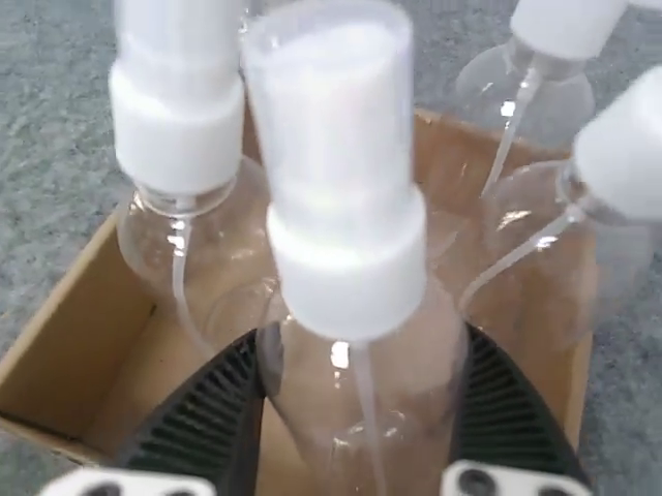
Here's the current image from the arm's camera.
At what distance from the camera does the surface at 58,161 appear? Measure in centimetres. Roughly 22.4 centimetres.
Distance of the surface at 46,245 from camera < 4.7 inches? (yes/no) No.
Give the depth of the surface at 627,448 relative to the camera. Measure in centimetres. Roughly 16.9 centimetres.
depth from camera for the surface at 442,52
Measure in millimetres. Roughly 285 millimetres.
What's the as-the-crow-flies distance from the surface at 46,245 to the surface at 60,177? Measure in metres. Roughly 0.037 metres.
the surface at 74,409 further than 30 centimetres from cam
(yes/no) No.
